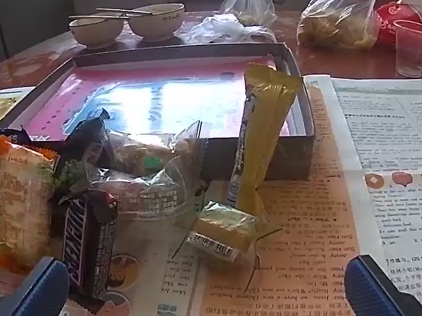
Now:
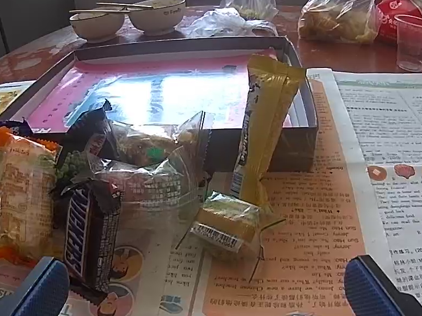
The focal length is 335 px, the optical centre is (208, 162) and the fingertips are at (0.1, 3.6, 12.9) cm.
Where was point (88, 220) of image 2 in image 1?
[85, 229]
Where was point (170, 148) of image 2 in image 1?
[166, 157]
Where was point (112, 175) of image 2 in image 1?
[110, 185]
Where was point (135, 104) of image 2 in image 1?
[134, 111]
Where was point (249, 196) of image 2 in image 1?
[245, 205]
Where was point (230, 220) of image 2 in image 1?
[226, 229]
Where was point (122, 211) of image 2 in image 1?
[119, 220]
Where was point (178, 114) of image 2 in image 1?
[176, 122]
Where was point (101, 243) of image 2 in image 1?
[98, 253]
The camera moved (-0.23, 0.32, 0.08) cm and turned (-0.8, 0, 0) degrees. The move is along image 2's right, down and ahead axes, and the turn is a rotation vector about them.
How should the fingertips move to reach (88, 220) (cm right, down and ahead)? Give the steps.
Same point in image 1: (85, 229)
Lens distortion: too large to triangulate
Depth by eye: about 17.3 cm
Right of the camera: about -6.6 cm
Down from the camera: about 3.2 cm
From the fingertips = (right, down, depth) - fingertips = (-6.6, 3.2, 17.3) - (0.1, 3.6, 12.9) = (-6.7, -0.4, 4.4) cm
Would closing now pinch that exact spot? no
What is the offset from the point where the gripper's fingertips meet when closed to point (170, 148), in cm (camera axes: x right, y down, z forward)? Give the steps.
Same point in image 1: (166, 157)
Lens distortion: small
With the camera's turn undone = (166, 157) rotated by (0.8, 0, 0) degrees = (166, 152)
Parallax in x = 166 - 170 = -4 px, too small to triangulate
Depth by eye: about 20.9 cm
Right of the camera = (x - centre x) * depth / focal length = (170 - 208) * 20.9 / 335 = -2.4 cm
Down from the camera = (y - centre y) * depth / focal length = (148 - 162) * 20.9 / 335 = -0.9 cm
From the fingertips = (right, down, depth) - fingertips = (-2.4, -0.9, 20.9) - (0.1, 3.6, 12.9) = (-2.5, -4.5, 8.0) cm
Would closing now pinch that exact spot? no
